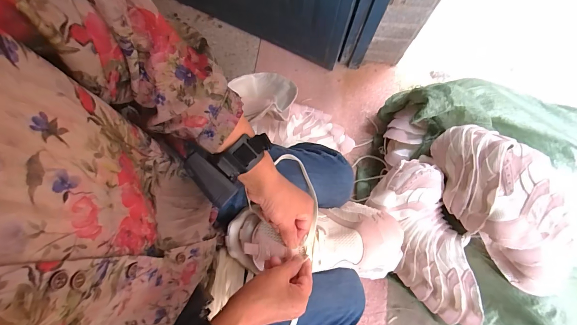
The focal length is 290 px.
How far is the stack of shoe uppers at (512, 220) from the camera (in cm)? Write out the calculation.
Edges: (447, 129), (570, 272)
True size across the line of sight ≈ 40.5 cm
Apparent size = √((570 - 447)² + (272 - 129)²) = 189 px
Distance from the camera = focal length · true size / apparent size = 290 · 40.5 / 189 = 62.1 cm
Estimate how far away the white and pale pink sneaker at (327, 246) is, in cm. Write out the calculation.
Edges: (226, 235), (402, 243)
True size across the line of sight ≈ 27.7 cm
Apparent size = √((402 - 226)² + (243 - 235)²) = 176 px
Distance from the camera = focal length · true size / apparent size = 290 · 27.7 / 176 = 45.6 cm
